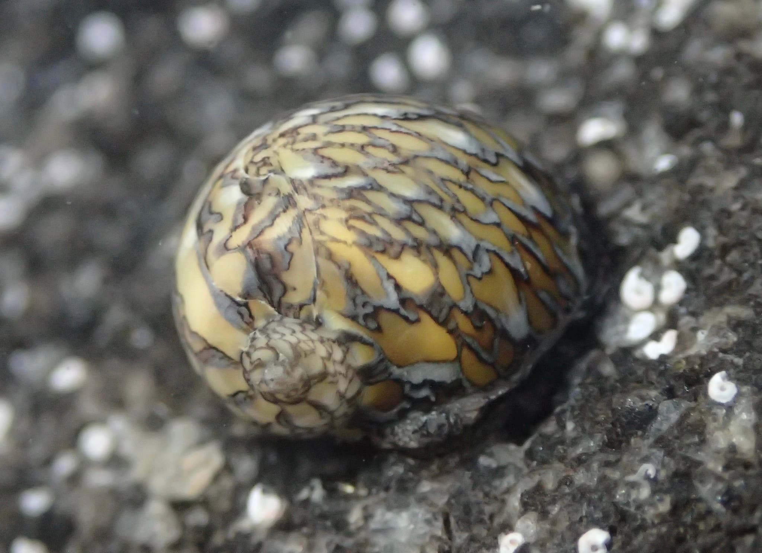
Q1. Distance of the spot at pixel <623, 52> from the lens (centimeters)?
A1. 4.4 centimetres.

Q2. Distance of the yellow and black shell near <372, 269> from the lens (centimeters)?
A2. 3.6 centimetres.

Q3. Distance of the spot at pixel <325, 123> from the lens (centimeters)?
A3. 3.8 centimetres.

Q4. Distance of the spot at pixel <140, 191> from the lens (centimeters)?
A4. 4.6 centimetres.

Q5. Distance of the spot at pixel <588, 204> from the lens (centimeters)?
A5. 4.3 centimetres.

